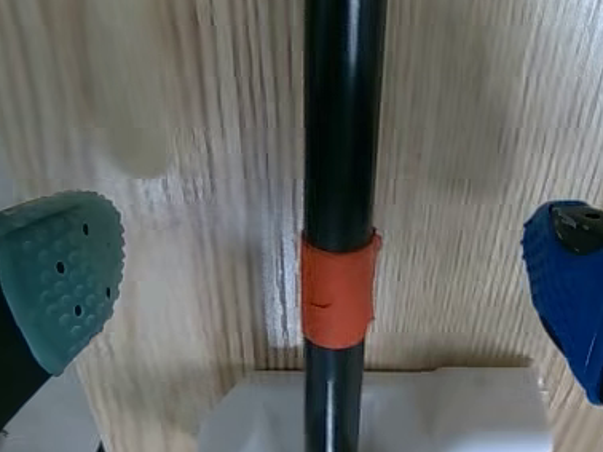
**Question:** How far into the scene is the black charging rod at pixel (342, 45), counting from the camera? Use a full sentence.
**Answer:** The z-distance from the camera to the black charging rod at pixel (342, 45) is 8.3 centimetres.

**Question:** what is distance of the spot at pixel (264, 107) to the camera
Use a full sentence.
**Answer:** The distance from the camera to the spot at pixel (264, 107) comes out to 11.7 centimetres.

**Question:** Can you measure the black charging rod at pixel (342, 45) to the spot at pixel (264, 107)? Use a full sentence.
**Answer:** The real-world distance between the black charging rod at pixel (342, 45) and the spot at pixel (264, 107) is approximately 3.6 centimetres.

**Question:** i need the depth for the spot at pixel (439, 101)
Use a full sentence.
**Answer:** The distance from the camera to the spot at pixel (439, 101) comes out to 11.2 centimetres.

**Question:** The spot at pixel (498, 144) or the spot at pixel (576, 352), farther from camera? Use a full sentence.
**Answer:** Of the spot at pixel (498, 144) and the spot at pixel (576, 352), the more distant from the viewpoint is the spot at pixel (498, 144).

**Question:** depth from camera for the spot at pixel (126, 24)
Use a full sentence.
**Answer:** From where the picture was taken, the spot at pixel (126, 24) is about 10.9 centimetres away.

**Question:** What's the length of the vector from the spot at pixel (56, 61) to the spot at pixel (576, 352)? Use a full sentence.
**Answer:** The 3D distance between the spot at pixel (56, 61) and the spot at pixel (576, 352) comes to 10.2 centimetres.

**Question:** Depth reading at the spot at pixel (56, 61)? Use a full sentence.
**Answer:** Relative to the camera, the spot at pixel (56, 61) sits at a depth of 11.5 centimetres.

